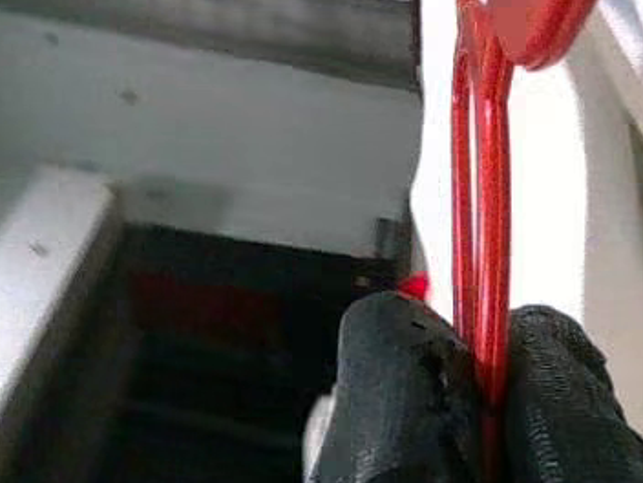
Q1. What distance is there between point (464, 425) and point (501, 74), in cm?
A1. That's roughly 4.4 cm.

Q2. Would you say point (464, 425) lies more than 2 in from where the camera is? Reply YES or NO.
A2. YES.

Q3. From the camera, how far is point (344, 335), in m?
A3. 0.080 m or so.

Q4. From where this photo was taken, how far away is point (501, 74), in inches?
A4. I'd say 3.4 in.

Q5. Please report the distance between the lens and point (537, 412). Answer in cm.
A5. 6.8 cm from the camera.

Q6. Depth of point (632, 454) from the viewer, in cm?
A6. Roughly 6.2 cm from the viewpoint.

